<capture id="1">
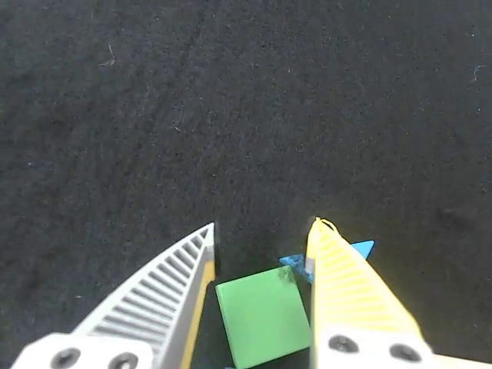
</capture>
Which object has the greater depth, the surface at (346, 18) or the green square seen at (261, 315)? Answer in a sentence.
The more distant is the surface at (346, 18).
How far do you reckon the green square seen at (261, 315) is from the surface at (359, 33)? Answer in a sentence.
My estimate is 18.1 cm.
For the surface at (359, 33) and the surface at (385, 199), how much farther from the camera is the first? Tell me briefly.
Roughly 3.5 cm.
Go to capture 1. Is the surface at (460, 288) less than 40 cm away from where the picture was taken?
Yes
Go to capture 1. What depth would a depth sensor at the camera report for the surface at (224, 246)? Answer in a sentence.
That's 16.7 cm.
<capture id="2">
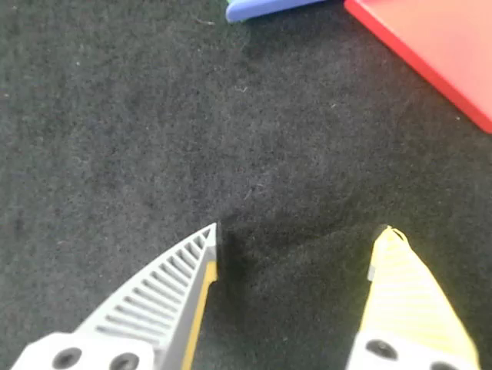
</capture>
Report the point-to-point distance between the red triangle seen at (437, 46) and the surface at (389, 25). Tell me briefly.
roughly 1.7 cm
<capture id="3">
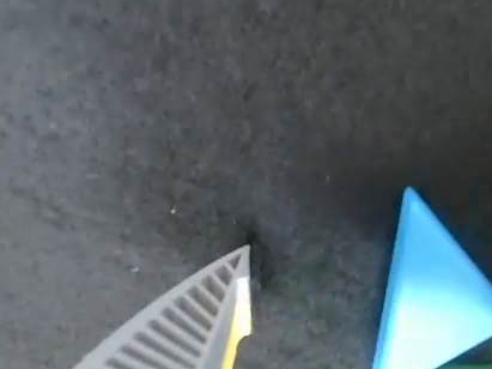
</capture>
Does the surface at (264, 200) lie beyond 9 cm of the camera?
Yes
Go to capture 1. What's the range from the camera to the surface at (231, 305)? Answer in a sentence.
It's 14.9 cm away.
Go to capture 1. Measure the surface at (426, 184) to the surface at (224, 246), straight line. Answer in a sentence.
The distance is about 11.8 cm.
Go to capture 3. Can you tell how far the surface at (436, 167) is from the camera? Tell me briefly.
Approximately 10.2 cm.
